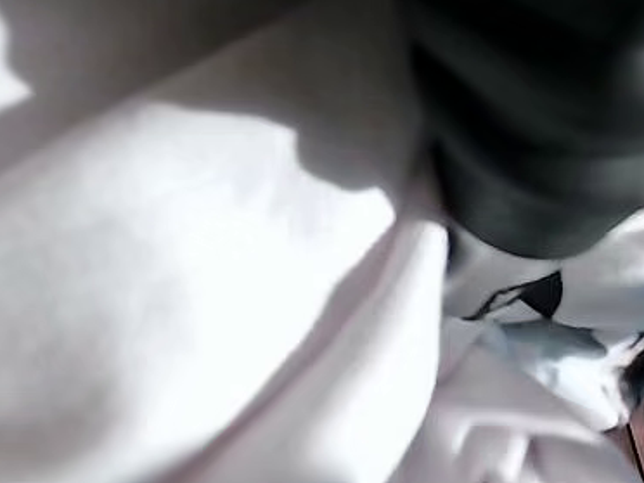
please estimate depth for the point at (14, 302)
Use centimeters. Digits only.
7.1

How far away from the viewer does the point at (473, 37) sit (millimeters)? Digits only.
72

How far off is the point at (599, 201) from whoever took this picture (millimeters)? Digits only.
82

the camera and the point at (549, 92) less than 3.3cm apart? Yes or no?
No.

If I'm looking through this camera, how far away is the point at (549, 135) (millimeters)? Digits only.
76

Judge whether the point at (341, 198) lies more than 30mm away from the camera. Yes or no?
Yes.

